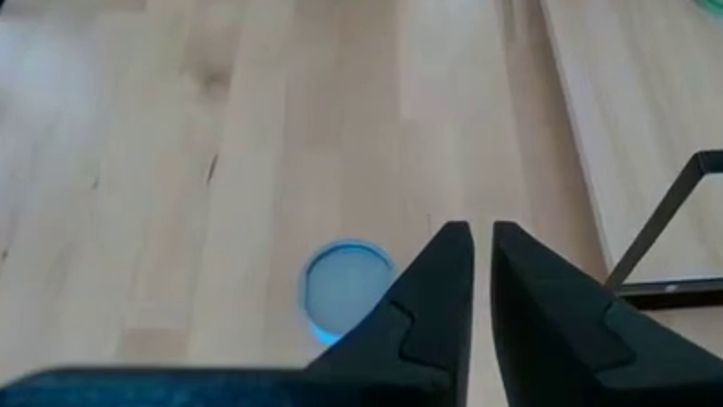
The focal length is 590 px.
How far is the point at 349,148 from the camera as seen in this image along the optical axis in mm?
468

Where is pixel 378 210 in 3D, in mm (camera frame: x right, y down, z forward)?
(14, 5, 439)

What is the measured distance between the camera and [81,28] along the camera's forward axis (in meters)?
0.562

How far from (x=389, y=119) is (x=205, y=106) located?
0.155 m

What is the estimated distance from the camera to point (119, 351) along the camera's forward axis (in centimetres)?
40.7

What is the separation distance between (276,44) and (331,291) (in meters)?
0.251

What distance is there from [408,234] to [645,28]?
252mm

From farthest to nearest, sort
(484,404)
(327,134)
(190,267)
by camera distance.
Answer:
(327,134) > (190,267) > (484,404)

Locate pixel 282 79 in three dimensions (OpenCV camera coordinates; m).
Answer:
(-0.067, -0.107, 0.510)

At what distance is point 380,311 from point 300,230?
1.205ft

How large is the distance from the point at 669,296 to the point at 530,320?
0.360 m

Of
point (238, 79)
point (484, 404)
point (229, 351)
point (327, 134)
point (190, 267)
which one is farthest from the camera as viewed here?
point (238, 79)

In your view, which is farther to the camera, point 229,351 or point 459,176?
point 459,176

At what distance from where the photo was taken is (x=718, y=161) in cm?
23.1

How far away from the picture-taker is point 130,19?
0.562 metres

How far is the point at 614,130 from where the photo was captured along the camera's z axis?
1.313ft

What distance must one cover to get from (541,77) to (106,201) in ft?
1.182

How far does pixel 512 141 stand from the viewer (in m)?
0.457

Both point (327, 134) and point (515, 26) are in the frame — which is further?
point (515, 26)

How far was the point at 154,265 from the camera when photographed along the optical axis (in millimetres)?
436

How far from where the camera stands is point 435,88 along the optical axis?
49.0cm

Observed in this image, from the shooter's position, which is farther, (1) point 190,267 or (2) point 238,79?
(2) point 238,79

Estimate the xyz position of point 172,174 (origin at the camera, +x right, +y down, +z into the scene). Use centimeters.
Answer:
(-14.5, -2.4, 47.2)
